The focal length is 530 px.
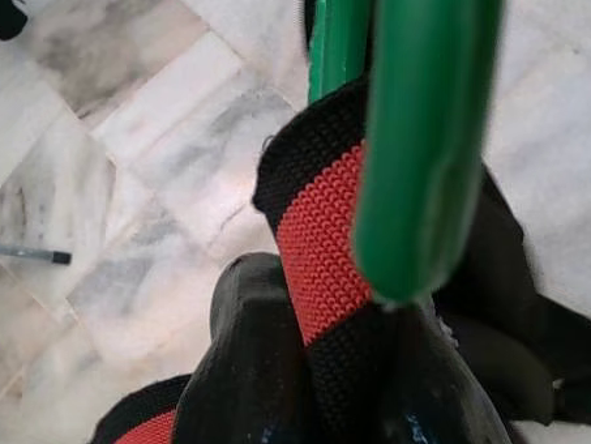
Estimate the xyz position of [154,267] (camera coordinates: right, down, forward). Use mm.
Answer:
(-249, 80, 916)

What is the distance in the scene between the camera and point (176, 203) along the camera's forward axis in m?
0.93

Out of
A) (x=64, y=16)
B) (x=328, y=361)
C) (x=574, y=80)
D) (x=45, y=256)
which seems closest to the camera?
(x=328, y=361)

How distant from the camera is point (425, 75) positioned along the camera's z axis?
0.220 ft

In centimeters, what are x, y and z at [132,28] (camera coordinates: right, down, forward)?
(-32.4, -38.4, 104.4)

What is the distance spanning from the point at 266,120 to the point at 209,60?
17.5cm

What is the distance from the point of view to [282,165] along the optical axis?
0.231ft

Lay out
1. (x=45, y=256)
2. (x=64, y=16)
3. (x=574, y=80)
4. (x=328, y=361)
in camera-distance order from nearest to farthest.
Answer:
(x=328, y=361) → (x=574, y=80) → (x=45, y=256) → (x=64, y=16)

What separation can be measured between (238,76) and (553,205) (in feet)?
1.83

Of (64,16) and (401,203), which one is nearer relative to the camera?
(401,203)

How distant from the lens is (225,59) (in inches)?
37.84

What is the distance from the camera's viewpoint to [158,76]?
1.00 meters

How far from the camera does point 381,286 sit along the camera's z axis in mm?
70

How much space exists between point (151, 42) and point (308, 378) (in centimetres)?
106.4

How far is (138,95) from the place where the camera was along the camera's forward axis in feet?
3.29

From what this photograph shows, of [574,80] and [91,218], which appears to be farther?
[91,218]

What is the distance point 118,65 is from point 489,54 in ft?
3.54

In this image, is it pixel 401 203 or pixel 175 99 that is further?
pixel 175 99

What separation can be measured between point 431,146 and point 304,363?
1.27 inches

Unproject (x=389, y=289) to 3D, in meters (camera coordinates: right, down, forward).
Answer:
(0.012, 0.009, 0.070)

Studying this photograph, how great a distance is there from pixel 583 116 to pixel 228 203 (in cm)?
54.1

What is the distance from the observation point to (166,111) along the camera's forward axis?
3.205 feet

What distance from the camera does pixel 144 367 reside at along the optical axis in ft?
2.89
